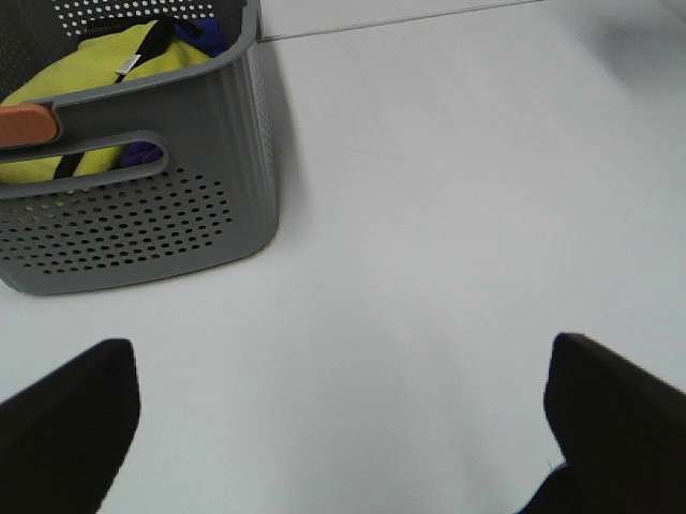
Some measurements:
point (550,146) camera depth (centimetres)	53.1
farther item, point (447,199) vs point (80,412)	point (447,199)
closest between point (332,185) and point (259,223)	point (259,223)
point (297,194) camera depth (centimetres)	50.6
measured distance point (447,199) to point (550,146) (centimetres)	13.0
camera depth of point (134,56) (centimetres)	49.0
